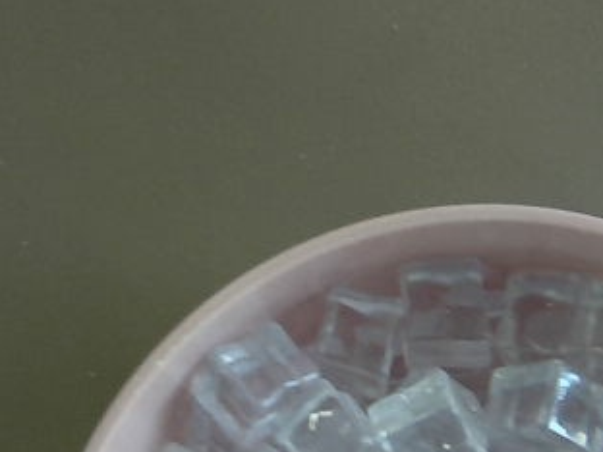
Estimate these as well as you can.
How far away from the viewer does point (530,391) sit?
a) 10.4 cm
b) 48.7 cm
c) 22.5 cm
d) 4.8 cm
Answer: c
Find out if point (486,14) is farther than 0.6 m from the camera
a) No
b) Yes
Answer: a
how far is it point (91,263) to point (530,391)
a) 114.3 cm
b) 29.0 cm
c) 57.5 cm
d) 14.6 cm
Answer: d
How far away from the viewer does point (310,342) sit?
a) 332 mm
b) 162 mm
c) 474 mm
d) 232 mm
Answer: d
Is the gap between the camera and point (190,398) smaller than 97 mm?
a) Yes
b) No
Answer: b
